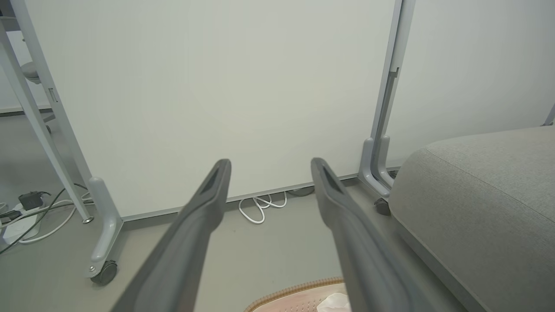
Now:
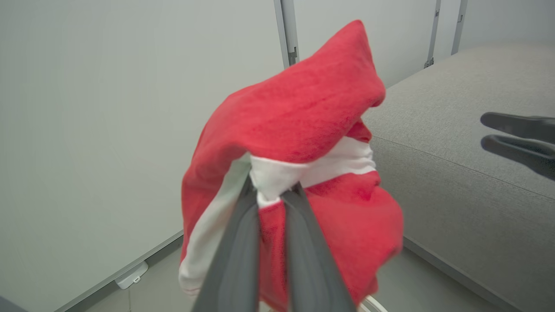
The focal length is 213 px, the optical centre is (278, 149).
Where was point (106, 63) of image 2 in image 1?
[243, 41]
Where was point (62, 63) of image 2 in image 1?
[214, 32]
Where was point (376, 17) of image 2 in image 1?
[494, 60]
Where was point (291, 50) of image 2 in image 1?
[393, 70]
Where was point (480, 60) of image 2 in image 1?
out of view
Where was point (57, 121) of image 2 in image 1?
[194, 73]
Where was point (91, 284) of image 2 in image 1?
[163, 208]
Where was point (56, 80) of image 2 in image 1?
[206, 43]
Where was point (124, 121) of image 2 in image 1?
[237, 89]
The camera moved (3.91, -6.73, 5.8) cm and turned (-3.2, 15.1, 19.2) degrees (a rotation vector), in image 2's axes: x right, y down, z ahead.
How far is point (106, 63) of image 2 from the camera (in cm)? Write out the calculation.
Match in image 1: (243, 41)
Lens distortion: too large to triangulate
Depth: about 44.8 cm
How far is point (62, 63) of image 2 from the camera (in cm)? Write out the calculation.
Match in image 1: (214, 32)
Lens distortion: too large to triangulate
Depth: about 40.3 cm
